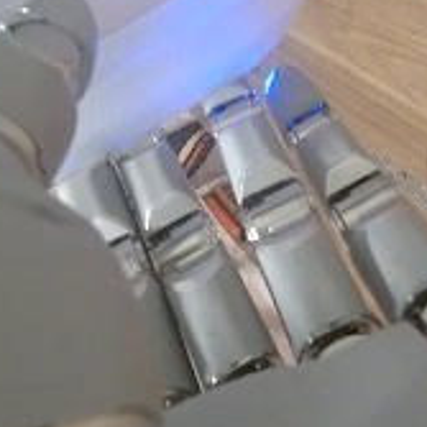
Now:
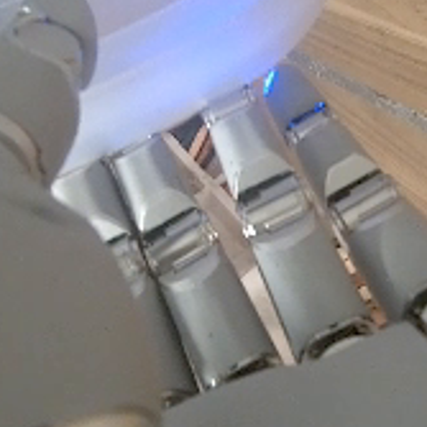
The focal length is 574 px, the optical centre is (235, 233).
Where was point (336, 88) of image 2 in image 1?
hidden
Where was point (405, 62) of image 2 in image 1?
[365, 103]
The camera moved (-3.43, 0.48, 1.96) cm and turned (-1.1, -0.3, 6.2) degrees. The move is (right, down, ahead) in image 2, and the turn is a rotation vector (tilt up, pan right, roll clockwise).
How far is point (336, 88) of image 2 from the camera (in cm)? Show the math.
Match in image 1: hidden, so can't triangulate
Depth ≈ 56.7 cm
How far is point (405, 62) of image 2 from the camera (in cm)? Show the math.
Match in image 1: (365, 103)
Lens distortion: small, but non-square pixels can throw off triangulation
Depth ≈ 44.1 cm
